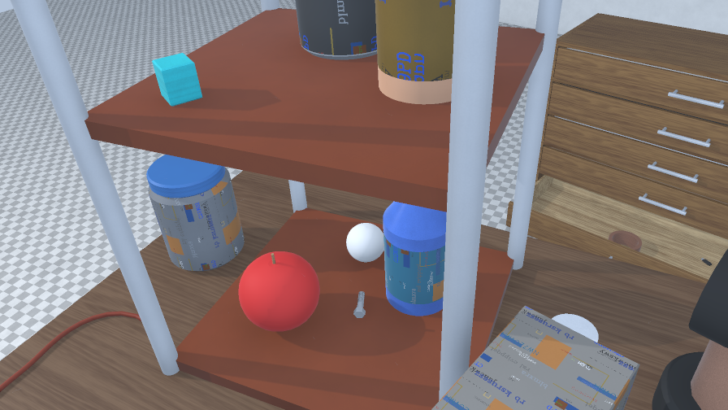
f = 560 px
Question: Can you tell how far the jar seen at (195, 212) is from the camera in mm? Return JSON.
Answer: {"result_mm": 550}

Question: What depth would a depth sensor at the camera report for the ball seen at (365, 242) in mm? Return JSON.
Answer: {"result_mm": 553}

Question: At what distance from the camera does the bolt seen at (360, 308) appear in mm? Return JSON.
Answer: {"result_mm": 513}

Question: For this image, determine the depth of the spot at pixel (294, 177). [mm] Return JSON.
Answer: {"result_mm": 306}

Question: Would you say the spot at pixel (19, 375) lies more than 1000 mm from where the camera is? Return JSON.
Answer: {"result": false}

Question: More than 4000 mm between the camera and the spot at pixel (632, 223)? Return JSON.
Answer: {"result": false}

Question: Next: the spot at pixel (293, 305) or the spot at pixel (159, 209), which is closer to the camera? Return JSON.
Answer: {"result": "spot at pixel (293, 305)"}

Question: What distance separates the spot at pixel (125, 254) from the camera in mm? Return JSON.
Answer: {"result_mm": 411}

